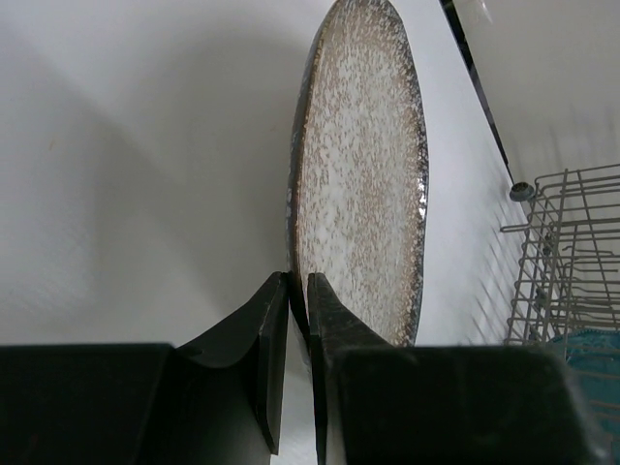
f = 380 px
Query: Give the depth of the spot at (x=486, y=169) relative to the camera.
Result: Close to 21.8 inches.
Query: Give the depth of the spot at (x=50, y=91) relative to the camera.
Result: Close to 6.2 inches.
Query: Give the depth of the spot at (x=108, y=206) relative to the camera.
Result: Close to 6.7 inches.
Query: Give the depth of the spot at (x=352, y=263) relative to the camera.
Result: Close to 8.2 inches.
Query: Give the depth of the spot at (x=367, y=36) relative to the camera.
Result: Close to 8.4 inches.
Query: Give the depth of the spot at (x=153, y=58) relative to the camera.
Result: Close to 7.6 inches.
